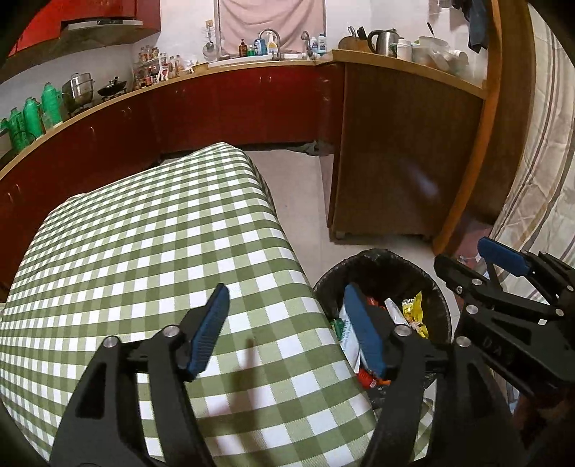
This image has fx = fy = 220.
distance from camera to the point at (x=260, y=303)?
0.159 m
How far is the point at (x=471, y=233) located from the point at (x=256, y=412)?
1.082 m
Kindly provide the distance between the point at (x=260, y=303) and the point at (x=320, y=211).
1.036 m
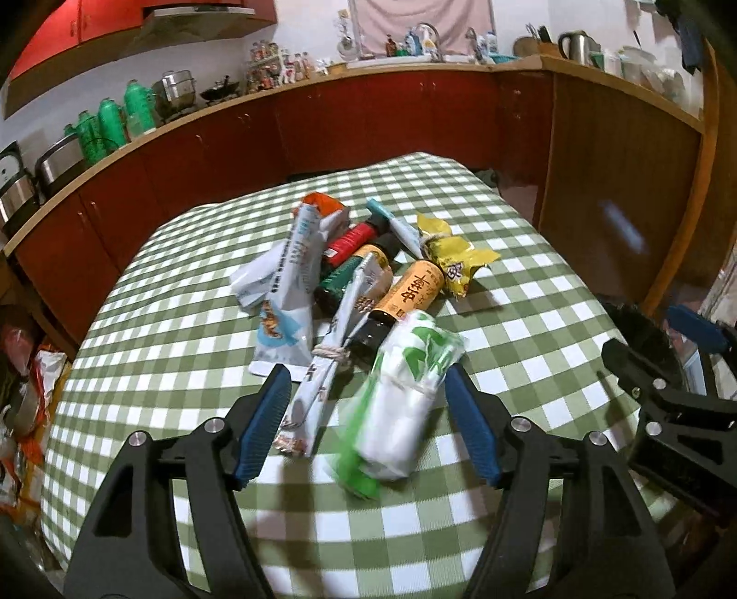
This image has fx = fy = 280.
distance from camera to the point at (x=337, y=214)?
0.200 m
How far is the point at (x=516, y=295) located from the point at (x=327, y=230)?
0.136 m
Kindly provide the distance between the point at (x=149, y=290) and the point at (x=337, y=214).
0.227 m
